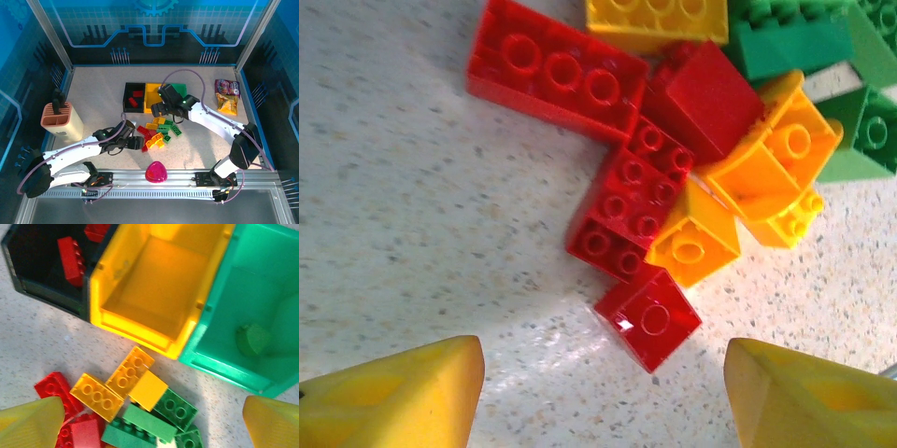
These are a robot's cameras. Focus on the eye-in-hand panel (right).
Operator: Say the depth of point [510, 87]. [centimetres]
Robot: 12.7 cm.
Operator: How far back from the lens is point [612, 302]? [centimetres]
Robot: 14.8 cm.
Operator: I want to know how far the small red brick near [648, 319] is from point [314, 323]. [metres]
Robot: 0.123 m.
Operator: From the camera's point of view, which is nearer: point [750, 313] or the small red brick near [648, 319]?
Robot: The small red brick near [648, 319].
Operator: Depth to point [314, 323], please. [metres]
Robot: 0.129 m.
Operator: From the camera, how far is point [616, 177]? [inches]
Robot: 5.7 in.
